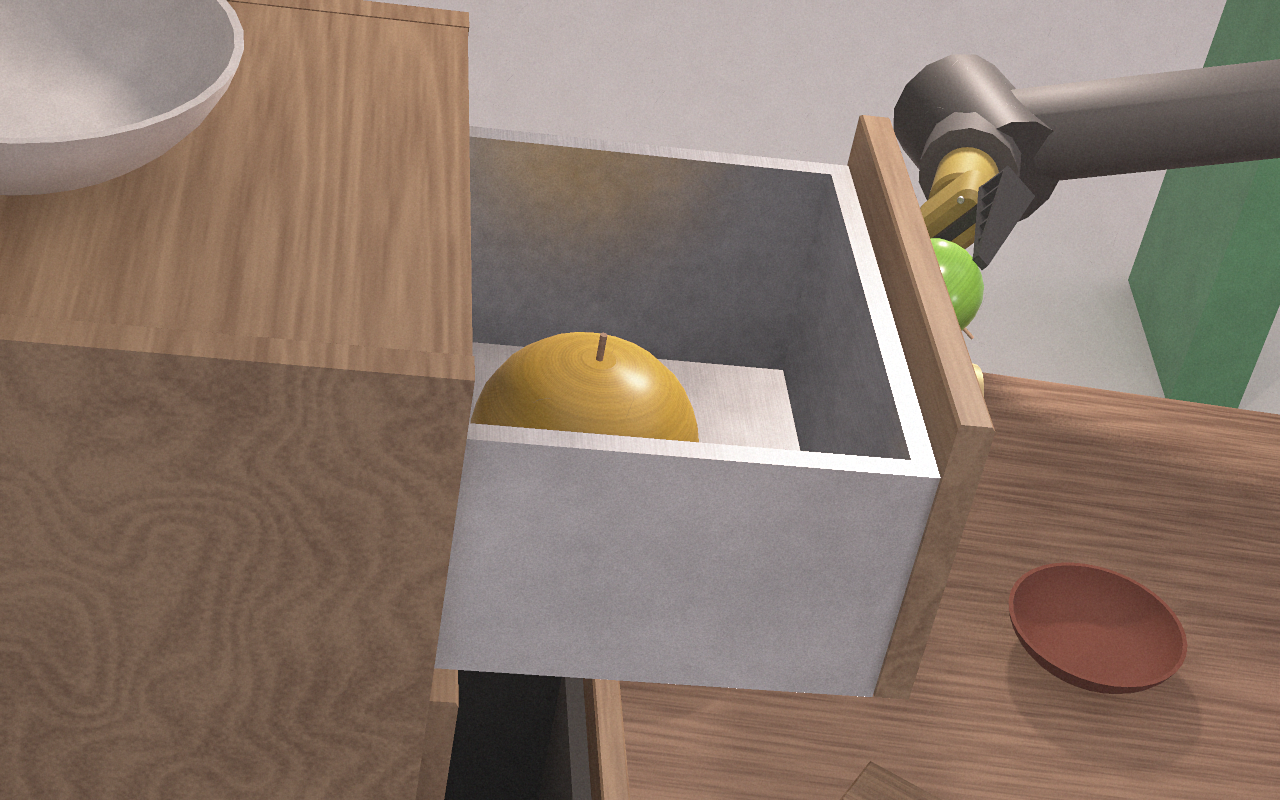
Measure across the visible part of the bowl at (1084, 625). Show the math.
Physical size ≈ 11.7 cm
Edge pixels: (1009, 600), (1184, 658)
Size in the image = √((1184 - 1009)² + (658 - 600)²) = 184 px
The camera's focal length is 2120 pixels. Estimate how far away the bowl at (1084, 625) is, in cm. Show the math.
Depth = focal length × physical size / size in the image = 2120 × 11.7 / 184 = 134.8 cm
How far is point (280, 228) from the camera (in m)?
0.654
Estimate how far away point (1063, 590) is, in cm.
142.1
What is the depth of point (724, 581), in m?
0.686
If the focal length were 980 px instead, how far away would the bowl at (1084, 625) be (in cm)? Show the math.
Depth = focal length × physical size / size in the image = 980 × 11.7 / 184 = 62.3 cm
